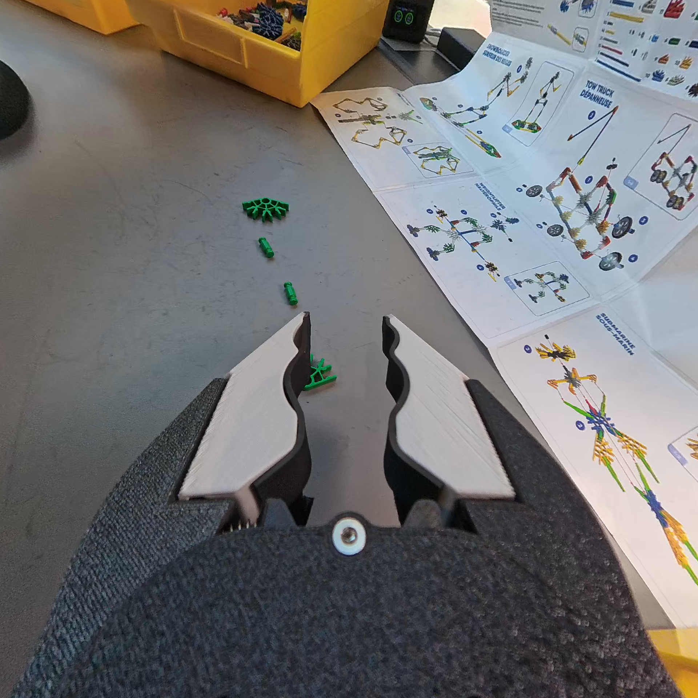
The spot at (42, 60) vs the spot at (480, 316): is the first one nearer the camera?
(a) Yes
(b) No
b
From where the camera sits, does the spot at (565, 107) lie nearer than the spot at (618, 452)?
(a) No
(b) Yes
a
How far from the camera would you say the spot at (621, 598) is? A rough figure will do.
2 inches.
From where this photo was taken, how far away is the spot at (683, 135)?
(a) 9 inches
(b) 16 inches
a
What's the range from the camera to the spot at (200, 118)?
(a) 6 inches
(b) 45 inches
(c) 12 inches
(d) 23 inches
c
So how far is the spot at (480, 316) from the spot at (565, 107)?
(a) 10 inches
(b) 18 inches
a
